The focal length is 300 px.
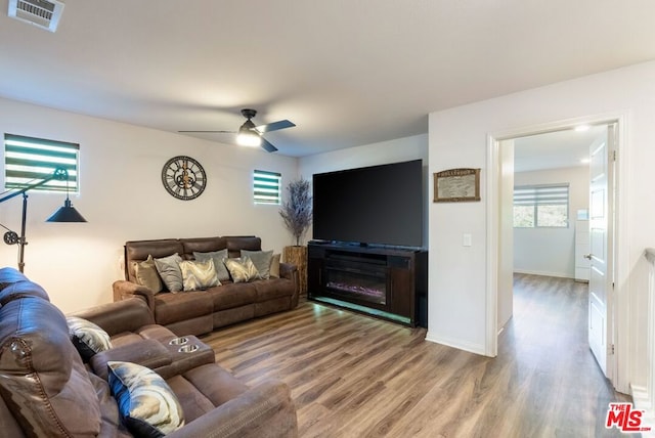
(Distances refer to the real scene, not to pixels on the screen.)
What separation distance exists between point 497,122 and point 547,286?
478 centimetres

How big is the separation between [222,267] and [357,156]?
2.83 m

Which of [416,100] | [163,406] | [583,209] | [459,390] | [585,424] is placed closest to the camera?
[163,406]

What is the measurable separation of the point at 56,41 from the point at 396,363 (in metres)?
3.71

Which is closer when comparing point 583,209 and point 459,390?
point 459,390

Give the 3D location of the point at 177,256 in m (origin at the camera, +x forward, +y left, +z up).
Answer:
(3.94, 1.94, -0.48)

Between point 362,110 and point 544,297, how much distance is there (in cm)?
471

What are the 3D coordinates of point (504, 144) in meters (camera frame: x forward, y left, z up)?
(3.62, -2.10, 0.88)

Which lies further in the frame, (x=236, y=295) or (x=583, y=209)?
(x=583, y=209)

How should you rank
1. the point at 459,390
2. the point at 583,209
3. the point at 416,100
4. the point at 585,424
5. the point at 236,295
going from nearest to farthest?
1. the point at 585,424
2. the point at 459,390
3. the point at 416,100
4. the point at 236,295
5. the point at 583,209

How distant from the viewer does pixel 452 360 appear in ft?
9.82

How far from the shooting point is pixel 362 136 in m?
4.58

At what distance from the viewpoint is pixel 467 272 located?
326 centimetres

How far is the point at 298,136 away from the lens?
4488 mm

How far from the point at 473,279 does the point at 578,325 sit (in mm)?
1967

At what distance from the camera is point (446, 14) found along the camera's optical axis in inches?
71.1

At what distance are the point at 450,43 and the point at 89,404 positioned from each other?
271cm

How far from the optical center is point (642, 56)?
227cm

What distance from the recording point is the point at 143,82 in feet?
8.85

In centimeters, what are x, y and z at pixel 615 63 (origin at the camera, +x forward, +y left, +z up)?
(237, -225, 121)

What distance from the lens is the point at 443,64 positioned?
2.41m

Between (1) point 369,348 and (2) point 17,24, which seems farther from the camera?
(1) point 369,348

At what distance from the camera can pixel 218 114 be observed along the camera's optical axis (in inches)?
139
